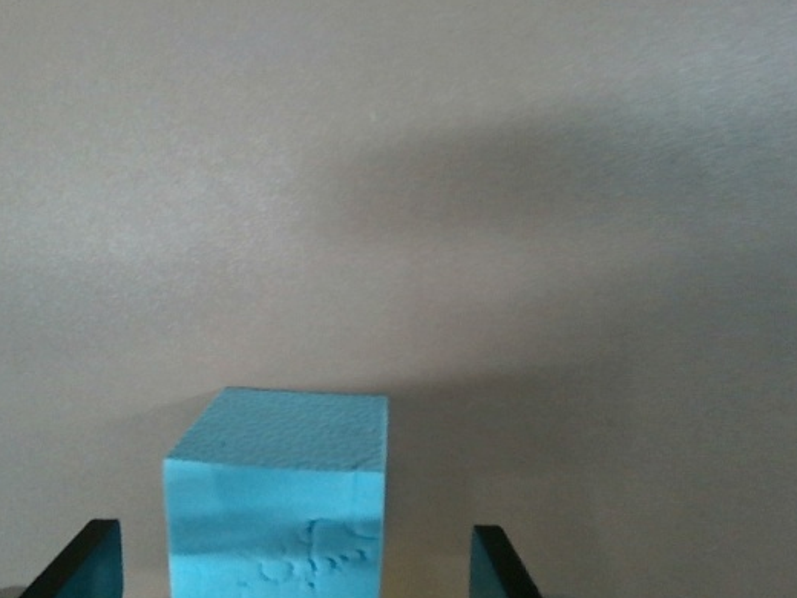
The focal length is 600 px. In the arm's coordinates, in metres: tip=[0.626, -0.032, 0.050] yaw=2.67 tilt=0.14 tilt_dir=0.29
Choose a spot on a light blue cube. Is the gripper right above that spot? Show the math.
Light blue cube: pixel (279, 546)
Where the gripper would land: (297, 556)
Error right in the picture ≈ -0.004 m
Error up in the picture ≈ 0.005 m
Picture right, in the arm's axes = (cos(yaw), sin(yaw)) = (cos(2.67), sin(2.67)) = (-0.891, 0.454)
Picture up, in the arm's axes = (-sin(yaw), cos(yaw)) = (-0.454, -0.891)
Move = error right · picture right + error up · picture up = -0.004 · (-0.891, 0.454) + 0.005 · (-0.454, -0.891) = (0.001, -0.006) m
Goal = tip + move = (0.626, -0.032) + (0.001, -0.006) = (0.627, -0.038) m
Distance to move = √(0.001² + (-0.006)²) = 0.006 m
Lined up (within 0.02 m)? 0.006 < 0.02, so yes
